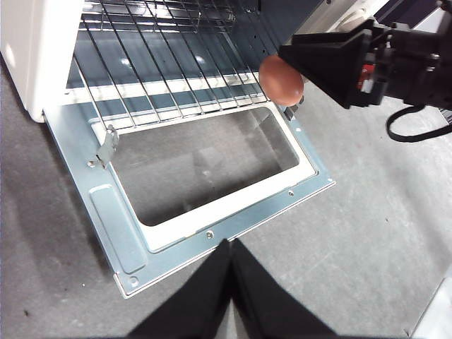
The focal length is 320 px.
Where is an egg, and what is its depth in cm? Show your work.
Pixel: (281, 79)
Edges: (261, 63), (299, 101)
Apparent size = sqrt((299 - 261)**2 + (101 - 63)**2) = 54 px
Real size ~ 5.6 cm
Depth = focal length * real size / apparent size = 320 * 5.6 / 54 = 33.2 cm
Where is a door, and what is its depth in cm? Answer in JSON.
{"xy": [212, 211], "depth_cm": 30.2}
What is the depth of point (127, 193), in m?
0.308
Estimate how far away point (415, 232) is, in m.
0.543
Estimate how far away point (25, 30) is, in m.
0.207
